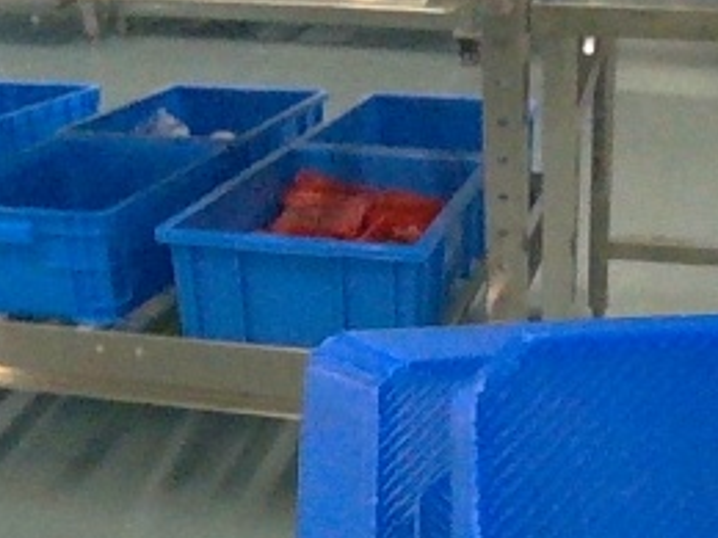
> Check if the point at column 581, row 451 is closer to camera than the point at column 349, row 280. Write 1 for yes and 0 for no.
1
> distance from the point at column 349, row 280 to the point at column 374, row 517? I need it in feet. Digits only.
4
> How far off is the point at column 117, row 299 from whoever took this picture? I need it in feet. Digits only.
5
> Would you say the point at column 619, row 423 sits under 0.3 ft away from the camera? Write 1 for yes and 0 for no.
1
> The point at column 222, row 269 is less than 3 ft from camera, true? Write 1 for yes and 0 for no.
0
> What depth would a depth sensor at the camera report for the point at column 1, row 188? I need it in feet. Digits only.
6
